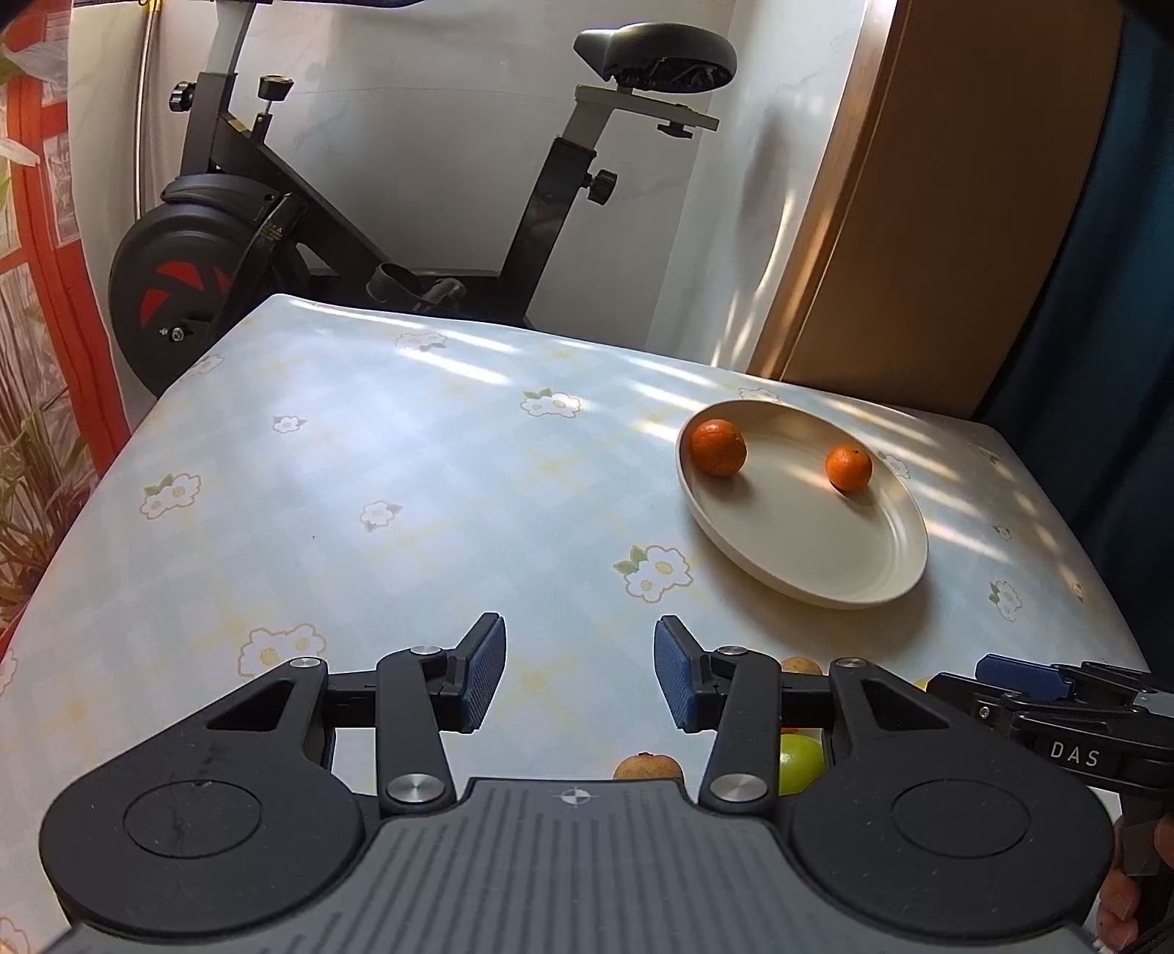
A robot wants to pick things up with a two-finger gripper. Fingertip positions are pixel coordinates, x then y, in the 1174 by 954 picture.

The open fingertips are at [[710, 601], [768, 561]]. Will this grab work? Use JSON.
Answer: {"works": true}

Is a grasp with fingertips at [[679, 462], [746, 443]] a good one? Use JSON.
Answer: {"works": false, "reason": "too_narrow"}

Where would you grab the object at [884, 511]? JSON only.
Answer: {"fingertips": [[674, 429], [755, 476]]}

